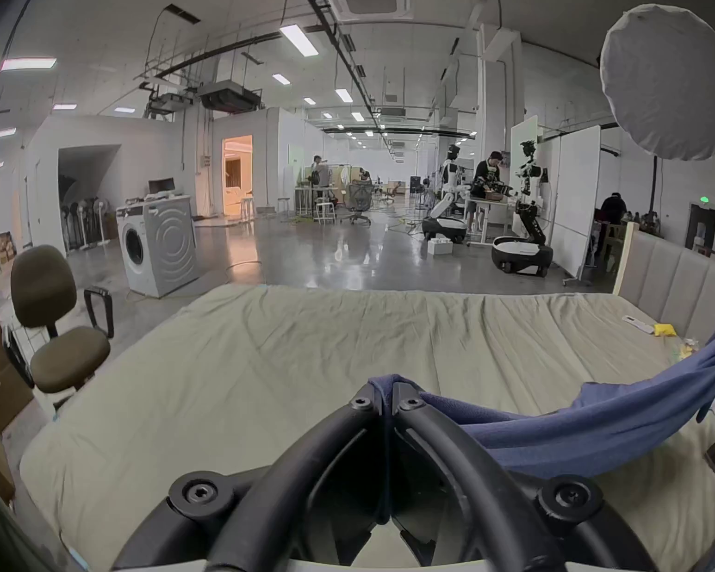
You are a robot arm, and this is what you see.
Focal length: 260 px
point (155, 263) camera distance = 73.5 inches
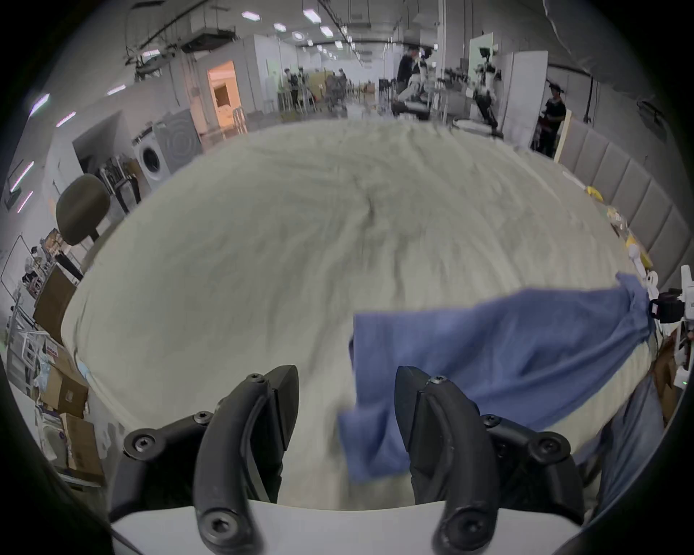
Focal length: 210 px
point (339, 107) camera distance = 154.0 inches
